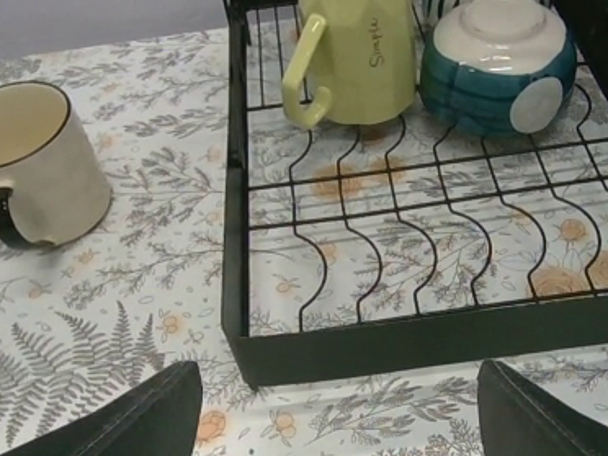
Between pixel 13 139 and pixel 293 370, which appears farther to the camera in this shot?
pixel 13 139

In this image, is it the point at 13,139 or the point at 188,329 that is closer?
the point at 188,329

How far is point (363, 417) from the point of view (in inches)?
14.35

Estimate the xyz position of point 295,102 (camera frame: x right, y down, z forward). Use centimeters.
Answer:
(-0.6, -8.6, 45.8)

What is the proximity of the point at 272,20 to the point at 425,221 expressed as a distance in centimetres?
28.2

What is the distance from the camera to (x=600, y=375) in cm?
36.1

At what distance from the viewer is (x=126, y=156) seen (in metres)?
0.547

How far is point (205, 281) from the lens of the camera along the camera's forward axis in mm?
447

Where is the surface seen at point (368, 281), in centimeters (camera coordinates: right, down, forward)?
(4.3, 3.6, 42.4)

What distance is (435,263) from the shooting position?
1.392ft

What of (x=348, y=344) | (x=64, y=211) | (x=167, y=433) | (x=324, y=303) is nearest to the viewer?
(x=167, y=433)

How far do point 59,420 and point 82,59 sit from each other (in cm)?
38.8

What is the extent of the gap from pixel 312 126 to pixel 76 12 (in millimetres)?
319

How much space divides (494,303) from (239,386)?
0.537 ft

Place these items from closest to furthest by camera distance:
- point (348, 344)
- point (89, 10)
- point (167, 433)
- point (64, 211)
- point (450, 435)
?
point (167, 433)
point (348, 344)
point (450, 435)
point (64, 211)
point (89, 10)

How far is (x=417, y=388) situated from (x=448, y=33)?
25.1 cm

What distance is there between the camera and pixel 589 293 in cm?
38.3

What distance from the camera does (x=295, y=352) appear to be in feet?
1.078

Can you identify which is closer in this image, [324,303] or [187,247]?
[324,303]

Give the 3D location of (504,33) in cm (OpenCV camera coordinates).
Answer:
(13.7, -13.2, 44.4)

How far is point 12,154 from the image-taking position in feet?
1.582

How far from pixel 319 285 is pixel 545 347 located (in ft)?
0.495

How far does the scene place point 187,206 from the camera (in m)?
0.498
